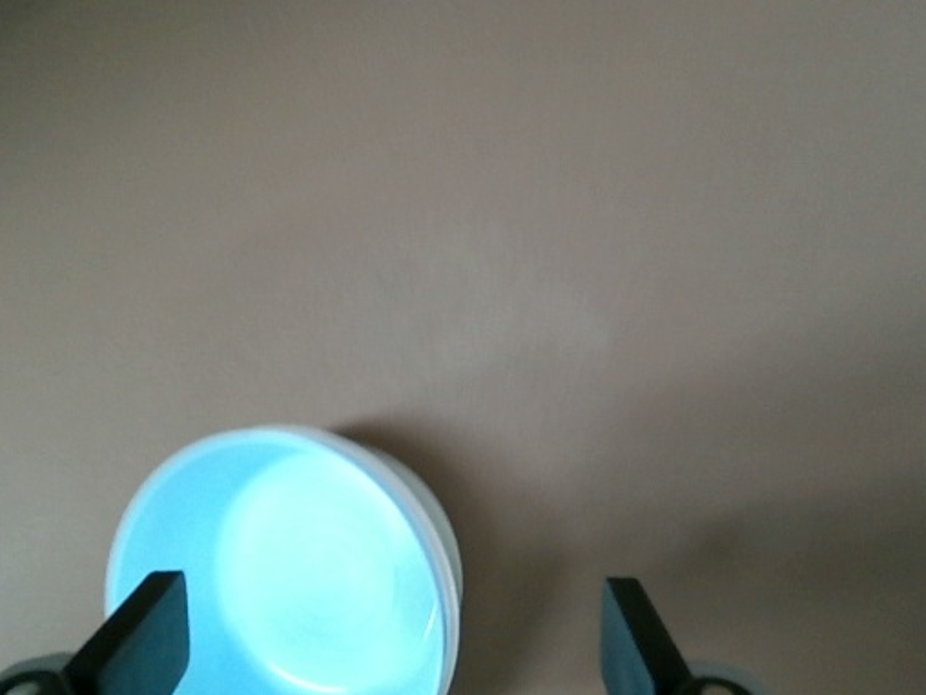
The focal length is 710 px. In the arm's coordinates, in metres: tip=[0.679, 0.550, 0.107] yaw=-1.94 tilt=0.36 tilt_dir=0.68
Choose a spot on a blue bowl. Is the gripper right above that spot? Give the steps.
Blue bowl: at (288, 624)
Going straight down, the gripper lands at: (507, 507)
Offset right in the picture: about -0.083 m
Offset up in the picture: about -0.045 m
Picture right, in the arm's axes = (cos(yaw), sin(yaw)) = (cos(-1.94), sin(-1.94)) = (-0.361, -0.933)
Picture up, in the arm's axes = (-sin(yaw), cos(yaw)) = (0.933, -0.361)
Move = offset right * picture right + offset up * picture up = -0.083 * (-0.361, -0.933) + (-0.045) * (0.933, -0.361) = (-0.012, 0.094) m
Goal = tip + move = (0.679, 0.550) + (-0.012, 0.094) = (0.667, 0.644) m
Length of the move = sqrt((-0.012)^2 + 0.094^2) = 0.095 m
Lined up (within 0.02 m)? 0.095 >= 0.02, so no
